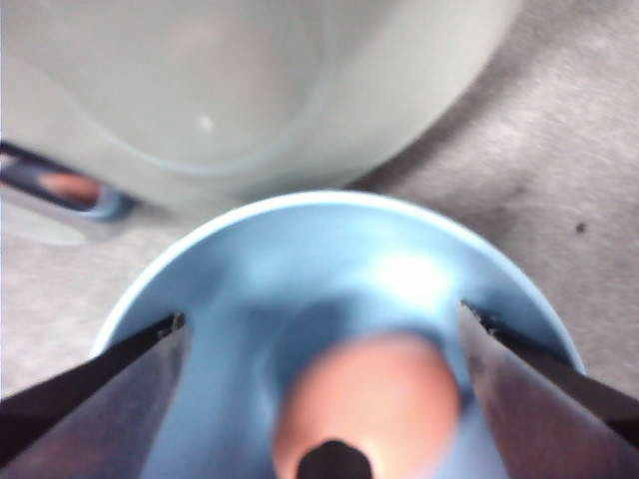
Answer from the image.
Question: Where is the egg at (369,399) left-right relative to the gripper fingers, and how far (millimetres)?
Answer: That's 11 mm right.

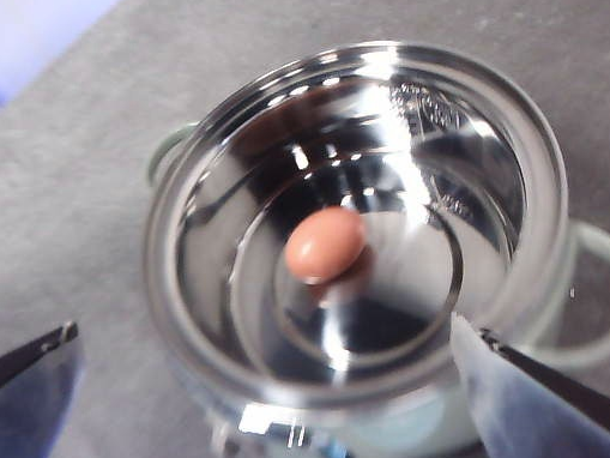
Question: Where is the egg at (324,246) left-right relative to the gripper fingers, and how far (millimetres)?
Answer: That's 33 mm right.

